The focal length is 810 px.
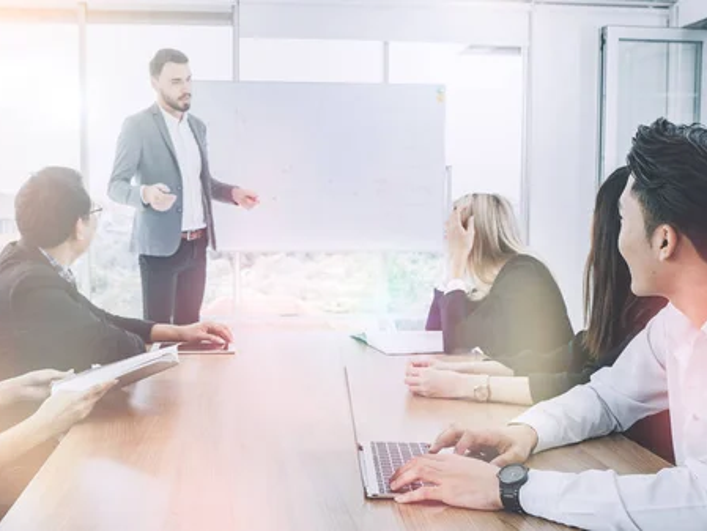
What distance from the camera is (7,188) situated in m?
4.98

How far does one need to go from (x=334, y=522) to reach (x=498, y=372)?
1.12 meters

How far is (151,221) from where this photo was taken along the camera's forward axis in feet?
15.0

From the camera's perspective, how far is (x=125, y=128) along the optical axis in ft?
15.2

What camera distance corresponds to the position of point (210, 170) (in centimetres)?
472

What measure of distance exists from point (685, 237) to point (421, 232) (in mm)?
3612

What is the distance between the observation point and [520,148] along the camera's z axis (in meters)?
5.12

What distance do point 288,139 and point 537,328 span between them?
246 cm

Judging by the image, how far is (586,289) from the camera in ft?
6.77

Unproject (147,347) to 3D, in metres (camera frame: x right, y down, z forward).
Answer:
(-0.71, 0.28, 2.76)

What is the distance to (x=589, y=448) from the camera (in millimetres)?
1557

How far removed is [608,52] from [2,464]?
4.40m

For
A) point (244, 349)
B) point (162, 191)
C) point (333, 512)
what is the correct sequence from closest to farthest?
point (333, 512) → point (244, 349) → point (162, 191)

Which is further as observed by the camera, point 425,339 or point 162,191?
point 162,191

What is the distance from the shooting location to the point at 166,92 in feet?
15.3

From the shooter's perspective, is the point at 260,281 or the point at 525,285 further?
the point at 260,281

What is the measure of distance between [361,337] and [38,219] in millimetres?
1135

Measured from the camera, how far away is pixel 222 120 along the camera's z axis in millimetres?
4701

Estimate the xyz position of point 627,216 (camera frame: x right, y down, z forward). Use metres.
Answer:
(0.48, -0.08, 1.42)

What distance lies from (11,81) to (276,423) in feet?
13.2

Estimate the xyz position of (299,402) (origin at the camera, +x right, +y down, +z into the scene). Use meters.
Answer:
(-0.13, 0.33, 1.92)

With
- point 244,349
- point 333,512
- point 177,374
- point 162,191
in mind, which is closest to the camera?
point 333,512

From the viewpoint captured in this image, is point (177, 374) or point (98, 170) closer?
point (177, 374)
